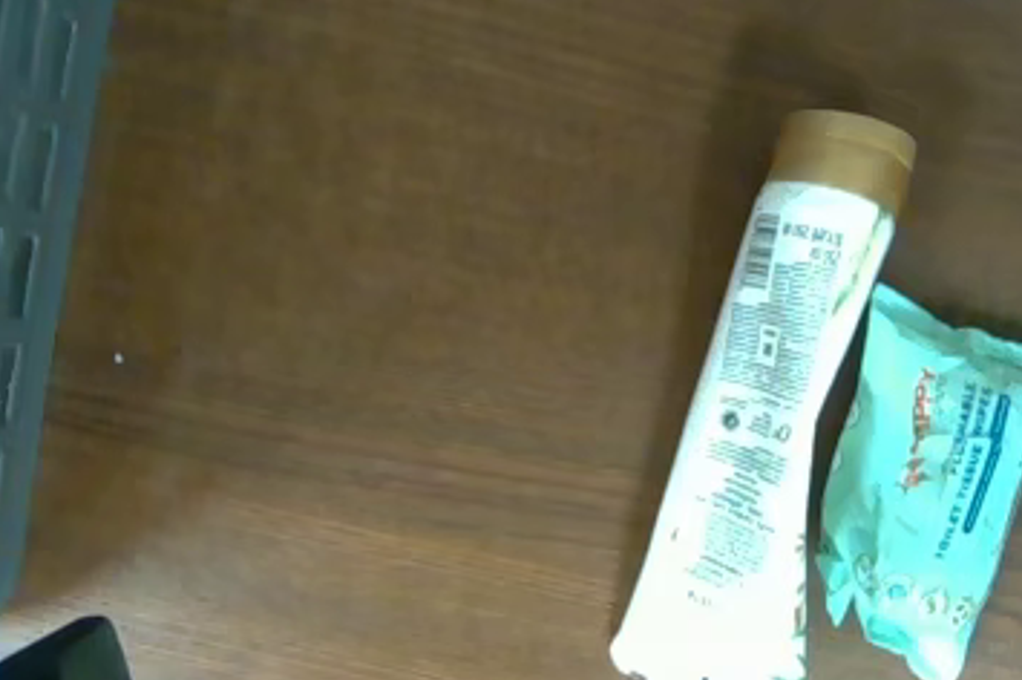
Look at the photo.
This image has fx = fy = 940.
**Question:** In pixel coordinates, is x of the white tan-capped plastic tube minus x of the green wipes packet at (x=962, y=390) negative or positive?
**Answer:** negative

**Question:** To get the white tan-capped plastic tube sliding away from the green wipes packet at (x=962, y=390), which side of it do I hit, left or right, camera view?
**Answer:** right

